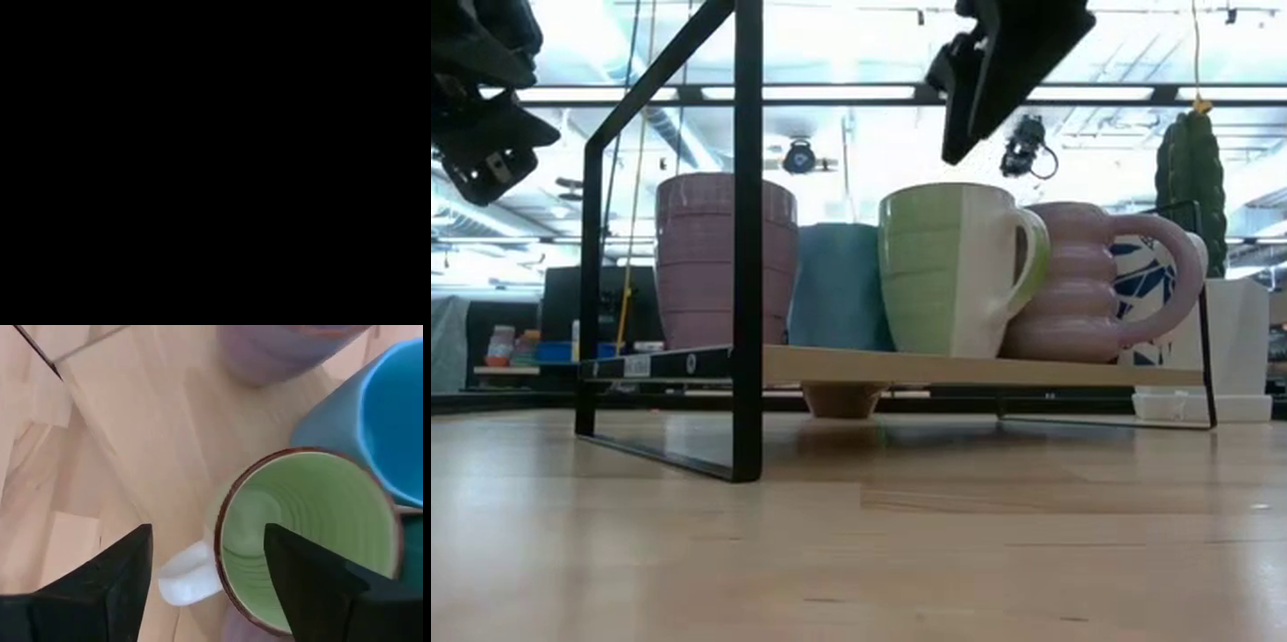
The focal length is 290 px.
d(the surface at column 388, row 555, the surface at column 138, row 619) (inches): 4.7
lens-to-surface at column 53, row 506 distance (inches): 9.9
est. distance the surface at column 101, row 522 to the surface at column 214, row 390 (inches): 6.1
range to the surface at column 138, row 619 (inches): 3.3
the surface at column 153, row 384 z distance from camera (inches): 8.9
